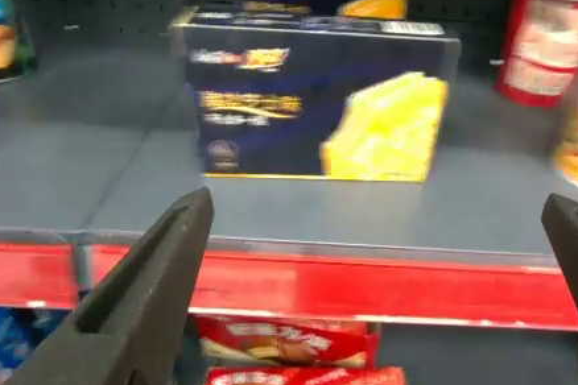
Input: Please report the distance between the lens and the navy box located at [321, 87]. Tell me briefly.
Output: About 0.259 m from the camera.
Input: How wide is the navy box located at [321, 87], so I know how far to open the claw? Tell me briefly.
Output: roughly 0.102 m
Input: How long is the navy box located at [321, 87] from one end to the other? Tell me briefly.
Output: It comes to about 0.155 m.
